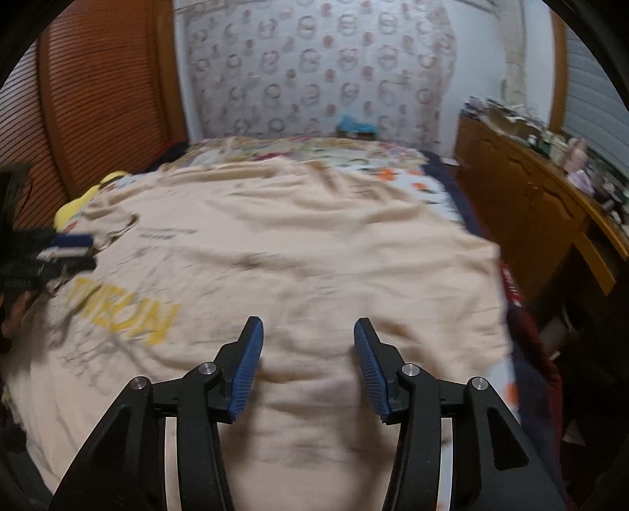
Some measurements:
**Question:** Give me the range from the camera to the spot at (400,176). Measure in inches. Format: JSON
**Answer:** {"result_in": 12.4}

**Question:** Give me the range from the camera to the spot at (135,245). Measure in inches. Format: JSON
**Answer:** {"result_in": 9.0}

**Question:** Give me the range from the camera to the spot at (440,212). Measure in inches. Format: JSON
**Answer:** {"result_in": 9.7}

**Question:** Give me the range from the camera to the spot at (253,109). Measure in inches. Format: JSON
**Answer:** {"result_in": 70.8}

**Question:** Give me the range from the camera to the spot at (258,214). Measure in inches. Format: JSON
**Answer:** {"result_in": 9.7}

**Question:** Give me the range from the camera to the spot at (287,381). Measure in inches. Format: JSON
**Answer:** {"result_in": 5.0}

